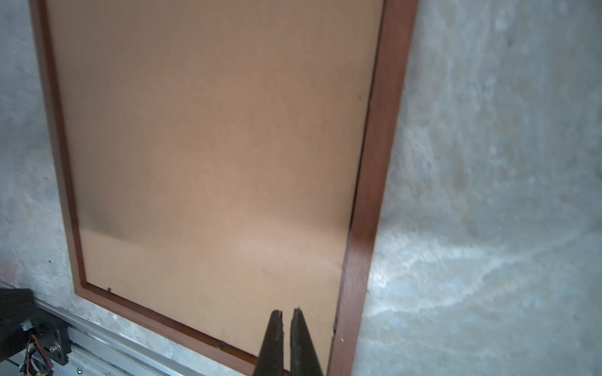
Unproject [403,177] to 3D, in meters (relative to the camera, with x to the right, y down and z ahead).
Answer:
(0.072, -0.014, 0.135)

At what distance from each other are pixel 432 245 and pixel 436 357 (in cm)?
7.6

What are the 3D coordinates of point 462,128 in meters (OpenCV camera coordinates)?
(0.099, -0.039, 0.120)

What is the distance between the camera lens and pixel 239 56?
155 mm

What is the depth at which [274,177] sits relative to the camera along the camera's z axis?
0.533 feet

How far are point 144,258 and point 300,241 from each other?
0.182 metres

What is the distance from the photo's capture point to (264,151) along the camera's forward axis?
0.530ft

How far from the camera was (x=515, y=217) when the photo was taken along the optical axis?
0.119 meters

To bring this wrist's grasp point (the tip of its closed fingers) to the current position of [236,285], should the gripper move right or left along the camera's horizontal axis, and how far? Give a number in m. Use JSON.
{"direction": "left", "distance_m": 0.048}

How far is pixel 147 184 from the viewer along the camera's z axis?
0.685ft

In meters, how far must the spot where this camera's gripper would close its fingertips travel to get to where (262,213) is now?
0.090

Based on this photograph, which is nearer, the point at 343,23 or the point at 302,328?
the point at 302,328

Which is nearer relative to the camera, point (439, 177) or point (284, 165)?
point (439, 177)

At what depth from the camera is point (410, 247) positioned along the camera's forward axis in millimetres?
140

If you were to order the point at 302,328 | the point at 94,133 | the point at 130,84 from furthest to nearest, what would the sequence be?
the point at 94,133 > the point at 130,84 > the point at 302,328

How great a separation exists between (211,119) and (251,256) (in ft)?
0.365

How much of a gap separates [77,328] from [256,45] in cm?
44.3

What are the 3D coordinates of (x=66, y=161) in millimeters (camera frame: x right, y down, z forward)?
(-264, -45, 249)

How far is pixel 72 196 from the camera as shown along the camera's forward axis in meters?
0.257

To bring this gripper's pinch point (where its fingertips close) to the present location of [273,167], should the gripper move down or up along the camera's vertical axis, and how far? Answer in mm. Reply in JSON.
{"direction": "up", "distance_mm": 75}

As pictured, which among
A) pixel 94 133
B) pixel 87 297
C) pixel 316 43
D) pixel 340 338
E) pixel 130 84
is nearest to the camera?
pixel 316 43

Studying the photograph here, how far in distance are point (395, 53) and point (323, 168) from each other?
0.073 meters

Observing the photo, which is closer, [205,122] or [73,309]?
[205,122]

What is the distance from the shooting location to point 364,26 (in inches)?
5.01

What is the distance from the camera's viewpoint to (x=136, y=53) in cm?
18.5

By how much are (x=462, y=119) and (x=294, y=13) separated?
120 millimetres

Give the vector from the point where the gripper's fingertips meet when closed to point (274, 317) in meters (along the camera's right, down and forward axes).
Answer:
(-0.006, -0.005, -0.006)
